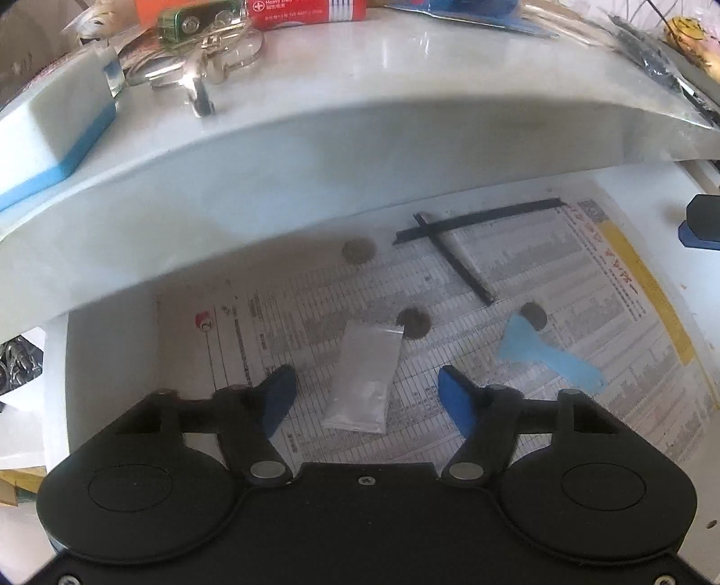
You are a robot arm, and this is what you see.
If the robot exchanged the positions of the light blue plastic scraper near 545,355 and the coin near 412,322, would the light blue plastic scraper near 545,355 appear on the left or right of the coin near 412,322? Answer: Left
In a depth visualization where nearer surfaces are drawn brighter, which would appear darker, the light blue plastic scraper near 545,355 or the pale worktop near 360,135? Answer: The light blue plastic scraper
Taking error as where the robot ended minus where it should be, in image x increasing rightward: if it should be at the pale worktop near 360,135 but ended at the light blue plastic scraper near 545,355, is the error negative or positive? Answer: Positive
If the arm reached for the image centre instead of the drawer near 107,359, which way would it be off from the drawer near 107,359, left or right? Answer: Right
